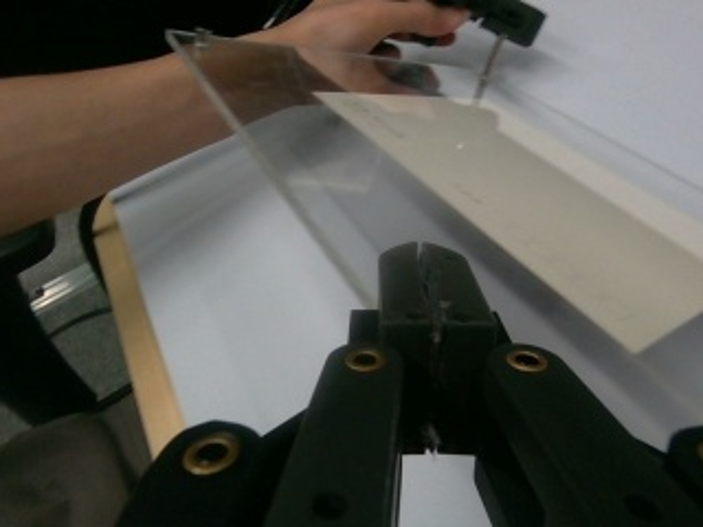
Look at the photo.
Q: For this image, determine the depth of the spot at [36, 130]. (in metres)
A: about 0.263 m
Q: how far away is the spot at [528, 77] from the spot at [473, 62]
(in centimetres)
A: about 5.4 cm
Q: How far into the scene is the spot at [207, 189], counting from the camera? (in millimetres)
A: about 382 mm
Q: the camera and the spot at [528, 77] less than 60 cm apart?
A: yes
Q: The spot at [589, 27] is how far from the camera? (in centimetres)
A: about 39.7 cm
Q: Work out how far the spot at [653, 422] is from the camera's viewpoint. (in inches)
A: about 7.9 in
